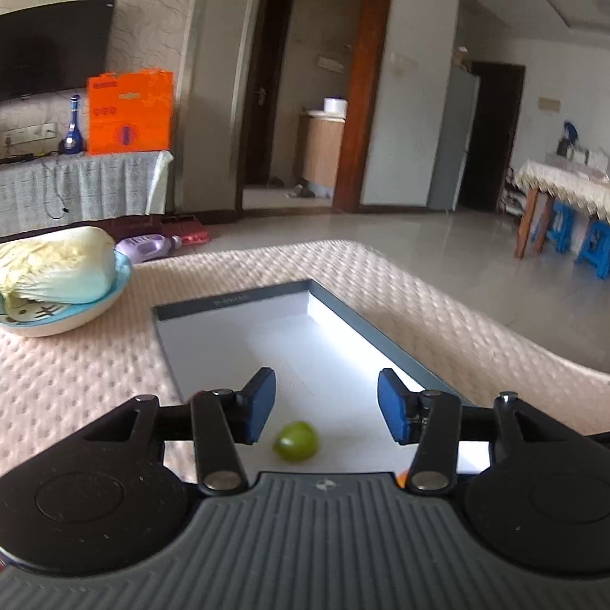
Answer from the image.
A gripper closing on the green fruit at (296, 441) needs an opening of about 0.027 meters.
